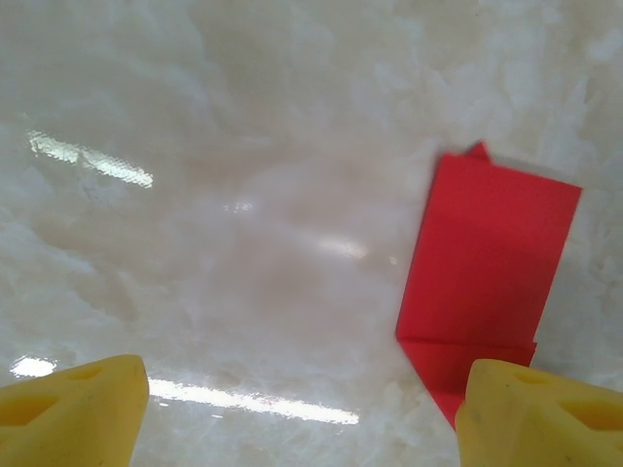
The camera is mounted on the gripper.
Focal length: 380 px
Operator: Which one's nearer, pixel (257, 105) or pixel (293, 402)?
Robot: pixel (257, 105)
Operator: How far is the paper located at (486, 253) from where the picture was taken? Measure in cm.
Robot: around 20.5 cm
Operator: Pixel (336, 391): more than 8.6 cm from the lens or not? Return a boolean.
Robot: true
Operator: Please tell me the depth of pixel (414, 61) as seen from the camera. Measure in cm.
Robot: around 17.4 cm
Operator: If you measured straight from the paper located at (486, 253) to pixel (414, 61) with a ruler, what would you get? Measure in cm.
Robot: around 10.6 cm
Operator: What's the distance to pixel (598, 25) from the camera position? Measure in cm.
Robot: around 20.0 cm
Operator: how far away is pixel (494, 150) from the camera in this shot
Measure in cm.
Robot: around 19.5 cm
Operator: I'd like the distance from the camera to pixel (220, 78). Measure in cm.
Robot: around 15.2 cm
